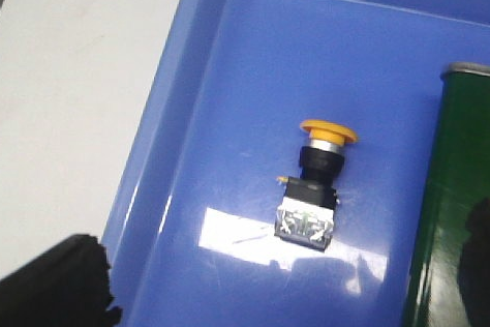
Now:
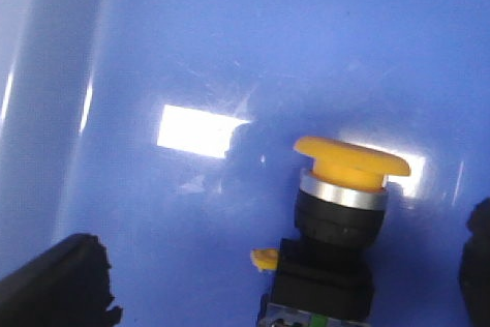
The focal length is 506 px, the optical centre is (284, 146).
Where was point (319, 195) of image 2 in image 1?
[312, 145]
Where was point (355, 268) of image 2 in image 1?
[328, 184]
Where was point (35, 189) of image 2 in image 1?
[167, 147]
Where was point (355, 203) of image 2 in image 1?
[329, 149]
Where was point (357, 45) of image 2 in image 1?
[339, 84]
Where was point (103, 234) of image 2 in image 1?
[197, 177]
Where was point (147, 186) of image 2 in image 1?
[222, 153]
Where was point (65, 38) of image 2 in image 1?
[190, 75]
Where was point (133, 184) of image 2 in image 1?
[215, 151]
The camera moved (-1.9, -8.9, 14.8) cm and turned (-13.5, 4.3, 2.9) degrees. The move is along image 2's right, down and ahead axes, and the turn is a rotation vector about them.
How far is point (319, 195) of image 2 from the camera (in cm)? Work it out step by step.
Match in image 1: (312, 145)
Lens distortion: small
With the camera's turn undone = (312, 145) rotated by (13.5, -4.3, -2.9) degrees = (271, 23)
Shift in y = 23 − 195 = -172 px
Pixels from centre = 23 − 146 = -123 px
Depth = (focal length × move down − pixels from centre × move ahead) ÷ shift = (506 × (-8.9) − (-123) × 14.8) ÷ (-172) = (-4503.4 − (-1820.4)) ÷ (-172) = -2683 ÷ (-172) = 15.6 cm
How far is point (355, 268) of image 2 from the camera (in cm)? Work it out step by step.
Match in image 1: (328, 184)
Lens distortion: small
With the camera's turn undone = (328, 184) rotated by (13.5, -4.3, -2.9) degrees = (289, 63)
Shift in y = 63 − 268 = -205 px
Pixels from centre = 63 − 146 = -83 px
Depth = (focal length × move down − pixels from centre × move ahead) ÷ shift = (506 × (-8.9) − (-83) × 14.8) ÷ (-205) = (-4503.4 − (-1228.4)) ÷ (-205) = -3275 ÷ (-205) = 16.0 cm
